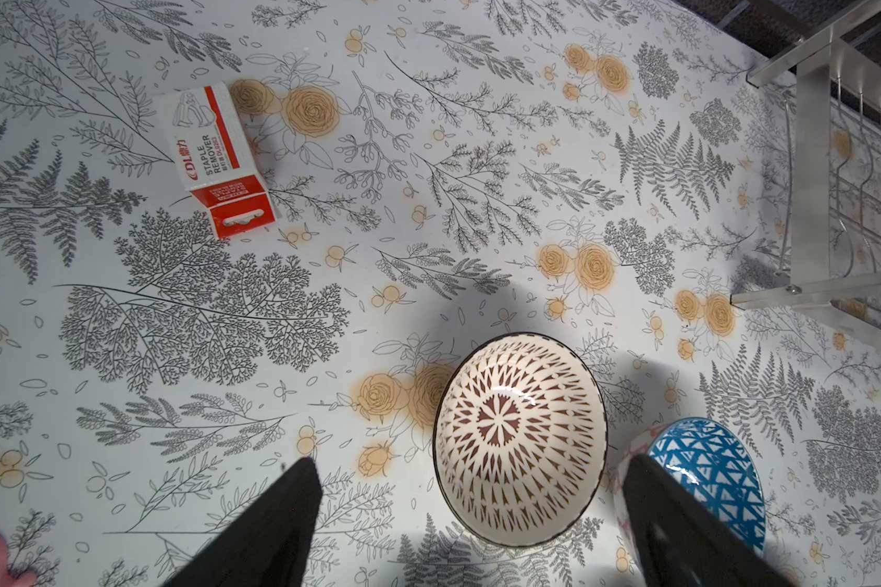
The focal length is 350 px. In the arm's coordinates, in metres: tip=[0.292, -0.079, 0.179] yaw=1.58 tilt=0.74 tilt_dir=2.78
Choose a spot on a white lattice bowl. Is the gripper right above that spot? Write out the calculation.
White lattice bowl: pixel (521, 421)
Spot straight below the gripper: (395, 398)
Gap right in the picture ≈ 0.090 m
Gap up in the picture ≈ -0.017 m
Picture right, in the arm's axes = (cos(yaw), sin(yaw)) = (cos(1.58), sin(1.58)) = (-0.009, 1.000)
Picture up, in the arm's axes = (-sin(yaw), cos(yaw)) = (-1.000, -0.009)
Move = gap right × picture right + gap up × picture up = 0.090 × (-0.009, 1.000) + (-0.017) × (-1.000, -0.009) = (0.016, 0.090) m
New position = tip + move = (0.292, -0.079) + (0.016, 0.090) = (0.308, 0.011) m
Length of the move = √(0.016² + 0.090²) = 0.091 m
Lined up (within 0.02 m)? 0.091 ≥ 0.02, so no
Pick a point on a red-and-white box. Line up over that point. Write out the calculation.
Red-and-white box: pixel (198, 116)
Spot straight below the gripper: (395, 398)
Gap right in the picture ≈ -0.129 m
Gap up in the picture ≈ 0.162 m
Picture right, in the arm's axes = (cos(yaw), sin(yaw)) = (cos(1.58), sin(1.58)) = (-0.009, 1.000)
Picture up, in the arm's axes = (-sin(yaw), cos(yaw)) = (-1.000, -0.009)
Move = gap right × picture right + gap up × picture up = -0.129 × (-0.009, 1.000) + 0.162 × (-1.000, -0.009) = (-0.161, -0.130) m
New position = tip + move = (0.292, -0.079) + (-0.161, -0.130) = (0.131, -0.209) m
Length of the move = √((-0.161)² + (-0.130)²) = 0.207 m
Already lined up (within 0.02 m)? 0.207 ≥ 0.02, so no
